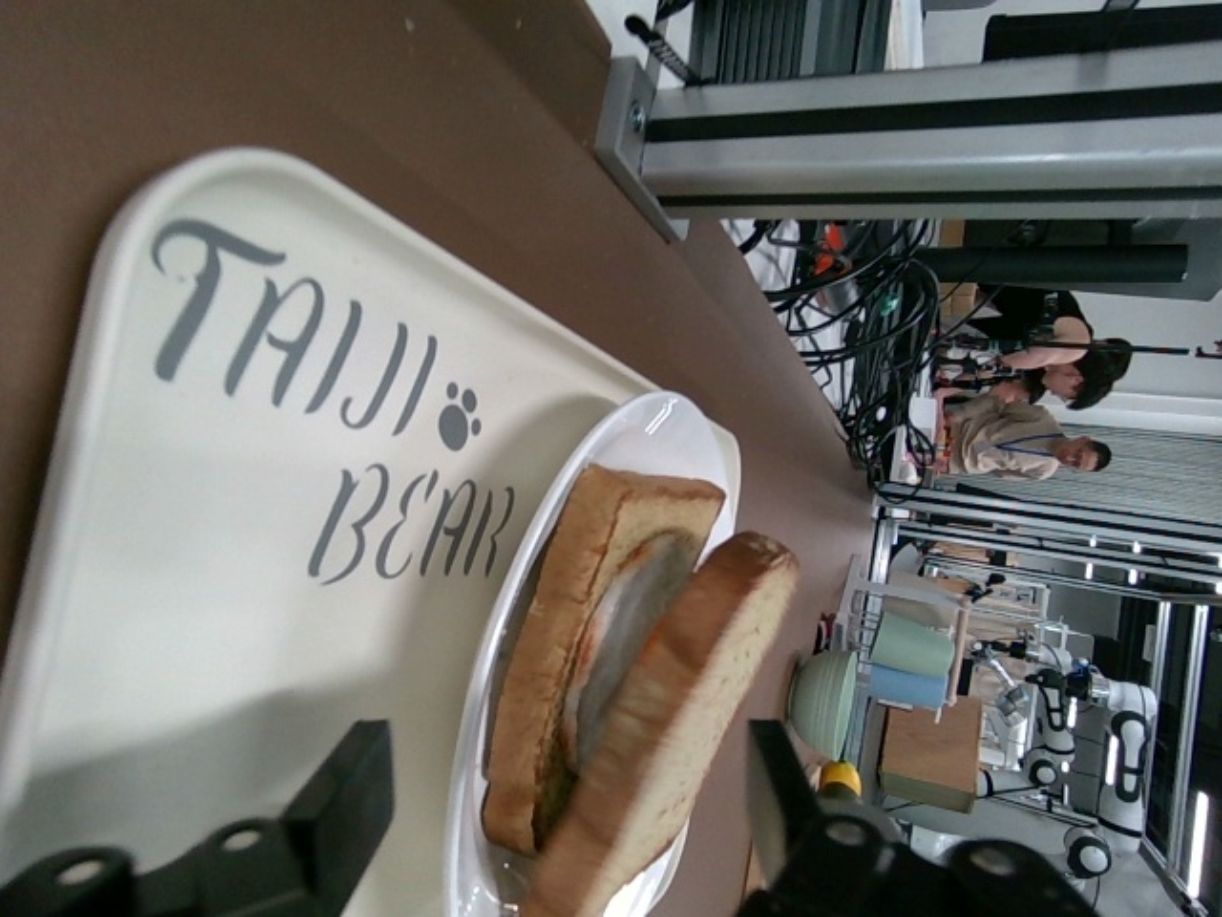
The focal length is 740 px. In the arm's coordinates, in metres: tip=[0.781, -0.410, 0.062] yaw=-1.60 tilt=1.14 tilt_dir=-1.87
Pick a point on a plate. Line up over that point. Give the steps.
Plate: pixel (659, 434)
Spot straight below the gripper: (359, 679)
Error right in the image ~ 0.131 m
Error up in the image ~ 0.033 m
Image right, in the arm's axes = (cos(yaw), sin(yaw)) = (cos(-1.60), sin(-1.60)) = (-0.029, -1.000)
Image up, in the arm's axes = (-sin(yaw), cos(yaw)) = (1.000, -0.029)
Move = error right * image right + error up * image up = 0.131 * (-0.029, -1.000) + 0.033 * (1.000, -0.029) = (0.029, -0.132) m
Target = tip + move = (0.781, -0.410) + (0.029, -0.132) = (0.810, -0.542) m
Length of the move = sqrt(0.029**2 + (-0.132)**2) = 0.135 m
Already lined up (within 0.02 m)? 0.135 >= 0.02, so no
